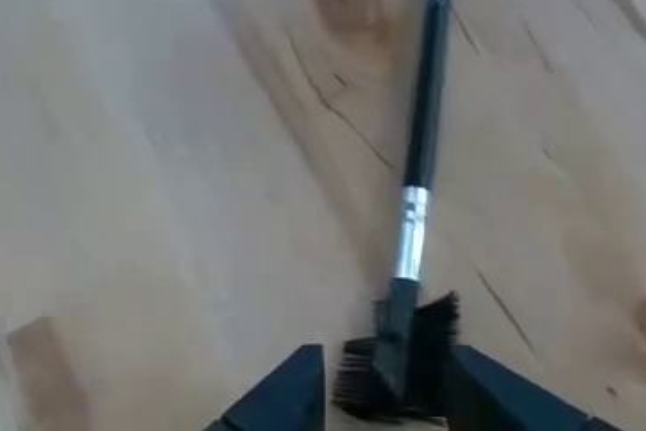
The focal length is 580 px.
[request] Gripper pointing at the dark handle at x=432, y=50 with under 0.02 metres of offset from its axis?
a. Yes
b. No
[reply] b.
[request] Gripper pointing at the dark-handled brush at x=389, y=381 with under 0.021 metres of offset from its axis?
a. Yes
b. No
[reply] a.
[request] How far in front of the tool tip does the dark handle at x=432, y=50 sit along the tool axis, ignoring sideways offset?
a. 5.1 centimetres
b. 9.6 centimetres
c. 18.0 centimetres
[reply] a.
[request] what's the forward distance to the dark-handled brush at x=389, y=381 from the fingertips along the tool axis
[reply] 0.8 centimetres.
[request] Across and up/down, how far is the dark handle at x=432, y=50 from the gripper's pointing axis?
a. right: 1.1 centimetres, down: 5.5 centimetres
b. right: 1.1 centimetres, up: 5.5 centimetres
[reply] b.
